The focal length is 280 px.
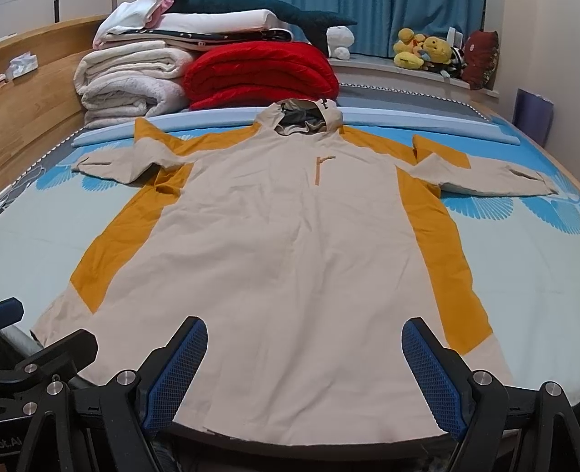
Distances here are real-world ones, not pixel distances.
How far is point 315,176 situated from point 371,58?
1.45 m

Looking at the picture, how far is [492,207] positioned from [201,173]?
63.9 cm

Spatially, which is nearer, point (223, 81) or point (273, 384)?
point (273, 384)

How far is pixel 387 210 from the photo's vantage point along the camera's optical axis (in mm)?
460

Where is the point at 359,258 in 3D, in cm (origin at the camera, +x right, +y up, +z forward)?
(9.4, -3.1, 37.0)

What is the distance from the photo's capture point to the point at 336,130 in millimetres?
701

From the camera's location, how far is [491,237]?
41.4 centimetres

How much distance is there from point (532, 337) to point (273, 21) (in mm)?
1219

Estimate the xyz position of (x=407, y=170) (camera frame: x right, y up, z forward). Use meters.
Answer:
(0.258, 0.147, 0.572)

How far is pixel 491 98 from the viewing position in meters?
1.14

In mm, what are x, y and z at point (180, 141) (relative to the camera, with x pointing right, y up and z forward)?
(-308, 265, 713)

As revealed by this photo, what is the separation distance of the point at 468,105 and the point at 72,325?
1767 mm

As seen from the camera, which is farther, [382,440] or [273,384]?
[273,384]

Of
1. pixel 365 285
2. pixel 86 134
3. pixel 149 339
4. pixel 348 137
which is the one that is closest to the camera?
pixel 149 339

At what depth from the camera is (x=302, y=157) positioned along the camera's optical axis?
61.8cm

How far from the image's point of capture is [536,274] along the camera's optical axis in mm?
340

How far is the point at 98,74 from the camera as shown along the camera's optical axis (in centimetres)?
87.6

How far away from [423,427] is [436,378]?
7.63 inches

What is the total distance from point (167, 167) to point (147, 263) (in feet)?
0.85

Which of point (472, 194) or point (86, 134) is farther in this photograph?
point (86, 134)

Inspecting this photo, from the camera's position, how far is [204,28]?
2.736ft

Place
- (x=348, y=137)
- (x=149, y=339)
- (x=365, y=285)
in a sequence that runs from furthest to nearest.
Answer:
(x=348, y=137), (x=365, y=285), (x=149, y=339)

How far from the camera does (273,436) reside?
19.7cm
